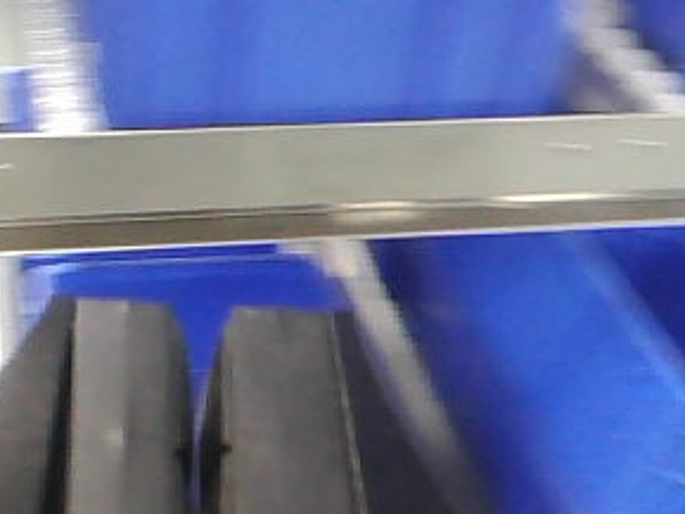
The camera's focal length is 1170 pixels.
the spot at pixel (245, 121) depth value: 77.6 centimeters
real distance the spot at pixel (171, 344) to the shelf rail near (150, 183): 64.1 centimeters
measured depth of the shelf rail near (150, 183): 73.9 centimeters
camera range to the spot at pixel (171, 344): 10.9 centimeters
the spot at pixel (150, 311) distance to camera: 11.4 centimeters
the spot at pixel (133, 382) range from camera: 10.2 centimeters
